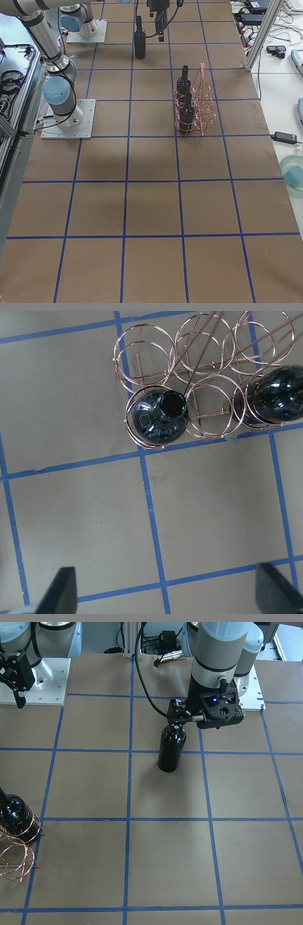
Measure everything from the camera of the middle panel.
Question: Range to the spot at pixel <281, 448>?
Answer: around 54.6 centimeters

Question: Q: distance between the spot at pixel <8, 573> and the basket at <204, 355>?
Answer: around 52.8 centimeters

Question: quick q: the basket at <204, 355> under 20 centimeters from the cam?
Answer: no

